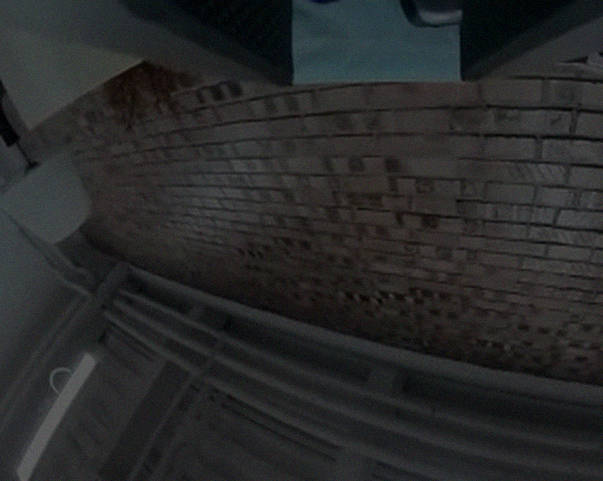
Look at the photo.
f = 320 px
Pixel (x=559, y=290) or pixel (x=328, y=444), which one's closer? pixel (x=559, y=290)
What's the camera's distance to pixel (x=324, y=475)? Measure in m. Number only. 1.6
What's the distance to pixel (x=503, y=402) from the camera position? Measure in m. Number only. 1.3
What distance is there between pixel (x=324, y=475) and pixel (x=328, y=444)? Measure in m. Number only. 0.2
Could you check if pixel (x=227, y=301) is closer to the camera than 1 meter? nope
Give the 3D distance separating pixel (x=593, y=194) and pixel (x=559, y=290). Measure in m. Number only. 0.3
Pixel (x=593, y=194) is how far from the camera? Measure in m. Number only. 0.4
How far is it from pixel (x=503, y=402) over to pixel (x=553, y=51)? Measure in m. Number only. 1.8
